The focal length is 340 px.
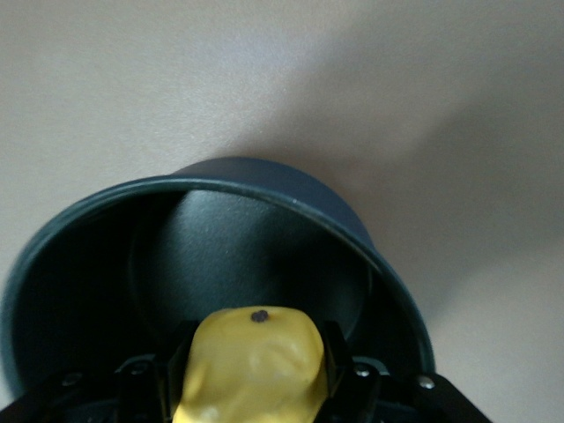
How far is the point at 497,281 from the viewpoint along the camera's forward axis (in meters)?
0.199

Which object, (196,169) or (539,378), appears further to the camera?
(539,378)

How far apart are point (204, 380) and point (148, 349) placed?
0.094m

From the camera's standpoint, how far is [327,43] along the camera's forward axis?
17.2 centimetres

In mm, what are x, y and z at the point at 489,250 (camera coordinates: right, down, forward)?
(118, 22, 194)

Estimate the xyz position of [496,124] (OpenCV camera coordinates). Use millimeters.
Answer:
(110, -46, 175)

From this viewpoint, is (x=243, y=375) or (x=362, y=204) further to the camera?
(x=362, y=204)

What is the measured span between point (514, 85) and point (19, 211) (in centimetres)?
29.6

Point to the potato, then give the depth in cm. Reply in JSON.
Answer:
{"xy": [250, 361], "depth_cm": 12.9}

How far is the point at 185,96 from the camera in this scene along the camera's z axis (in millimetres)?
187

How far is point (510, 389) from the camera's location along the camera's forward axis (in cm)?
21.9

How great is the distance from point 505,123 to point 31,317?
245 mm

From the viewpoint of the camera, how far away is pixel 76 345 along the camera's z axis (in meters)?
0.171

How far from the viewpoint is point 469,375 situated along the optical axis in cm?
22.0

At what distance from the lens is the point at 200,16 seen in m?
0.174

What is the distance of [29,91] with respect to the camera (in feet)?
0.636

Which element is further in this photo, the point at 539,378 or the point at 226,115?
the point at 539,378

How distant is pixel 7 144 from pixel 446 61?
0.254m
